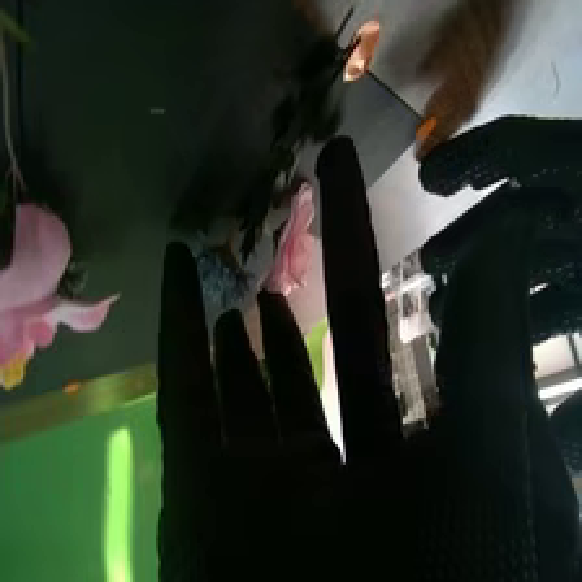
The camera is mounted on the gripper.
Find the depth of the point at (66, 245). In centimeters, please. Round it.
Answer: Looks like 12 centimeters.
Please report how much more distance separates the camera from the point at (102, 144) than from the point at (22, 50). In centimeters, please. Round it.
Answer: Something like 3 centimeters.
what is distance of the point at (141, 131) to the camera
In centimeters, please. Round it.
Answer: Estimated at 11 centimeters.
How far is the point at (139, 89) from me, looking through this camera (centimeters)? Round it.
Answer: 10 centimeters.
